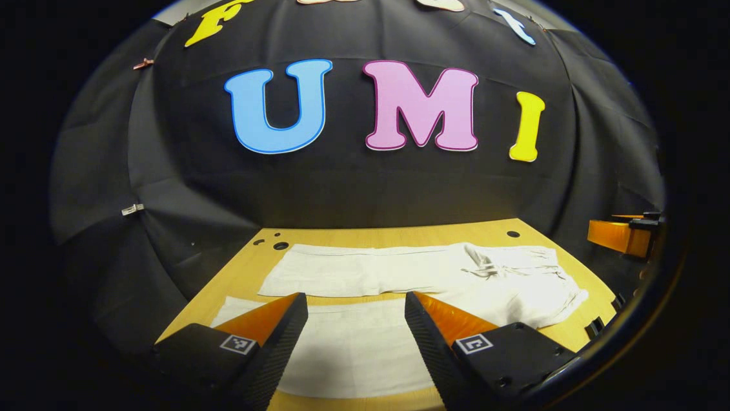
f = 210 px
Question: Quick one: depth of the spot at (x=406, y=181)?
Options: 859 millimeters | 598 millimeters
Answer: 598 millimeters

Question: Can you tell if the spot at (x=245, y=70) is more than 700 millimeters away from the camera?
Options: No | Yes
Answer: No

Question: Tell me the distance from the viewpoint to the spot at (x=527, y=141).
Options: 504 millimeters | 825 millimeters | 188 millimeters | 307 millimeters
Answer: 504 millimeters

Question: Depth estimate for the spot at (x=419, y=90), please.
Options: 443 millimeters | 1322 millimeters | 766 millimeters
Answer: 443 millimeters

